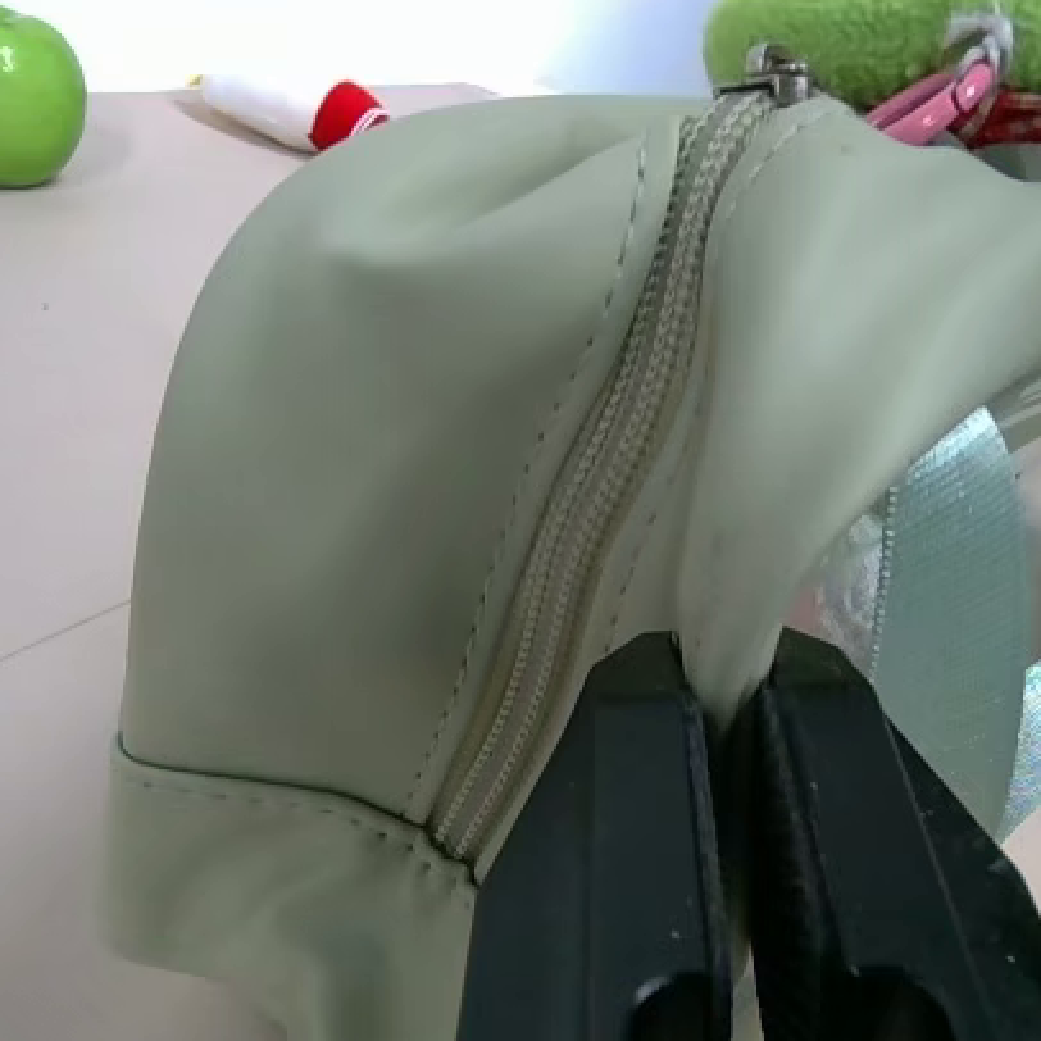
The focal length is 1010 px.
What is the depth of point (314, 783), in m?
0.125
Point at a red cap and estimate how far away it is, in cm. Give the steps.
Location: (339, 111)
Edges: (313, 125), (373, 96)
Size in pixels = sqrt((373 - 313)^2 + (125 - 96)^2) = 67 px
Physical size ≈ 3.9 cm
Distance from the camera = focal length * physical size / size in pixels = 1010 * 3.9 / 67 = 58.8 cm
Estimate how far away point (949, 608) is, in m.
0.112
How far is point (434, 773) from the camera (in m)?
0.120
